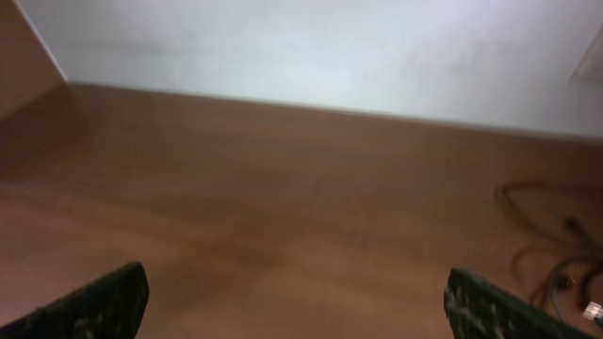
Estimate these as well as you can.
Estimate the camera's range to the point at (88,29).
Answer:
851mm
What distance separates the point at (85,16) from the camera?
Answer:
825mm
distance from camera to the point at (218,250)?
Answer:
507mm
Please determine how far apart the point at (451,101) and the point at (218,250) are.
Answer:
613mm
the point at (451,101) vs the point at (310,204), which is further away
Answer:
The point at (451,101)
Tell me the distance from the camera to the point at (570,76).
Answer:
619mm
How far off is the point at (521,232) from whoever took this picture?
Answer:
511mm
